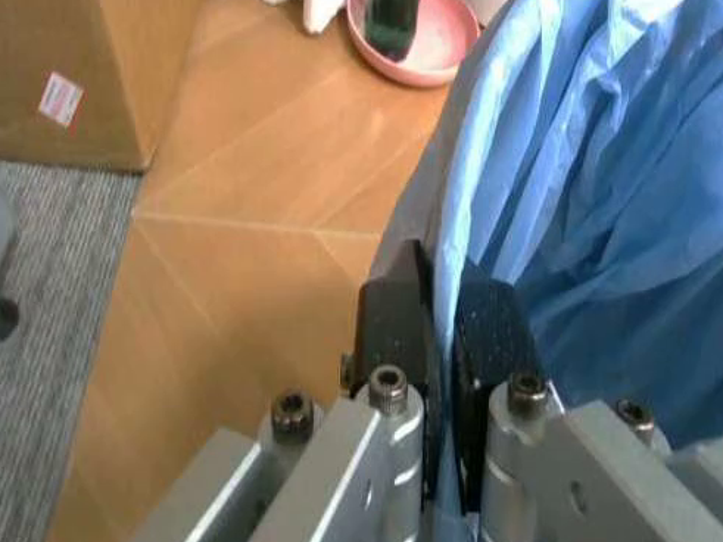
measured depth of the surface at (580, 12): 139 mm
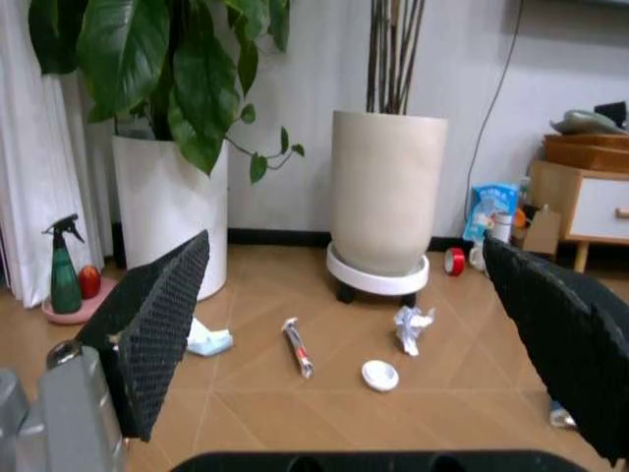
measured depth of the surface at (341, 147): 1108 mm
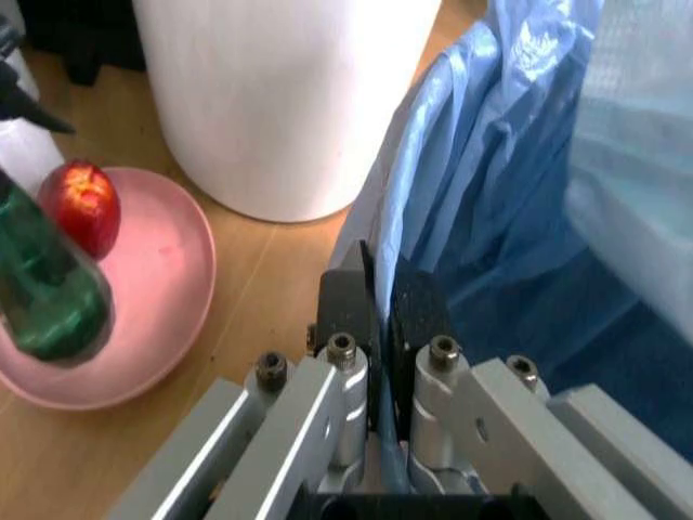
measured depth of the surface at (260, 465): 63 mm
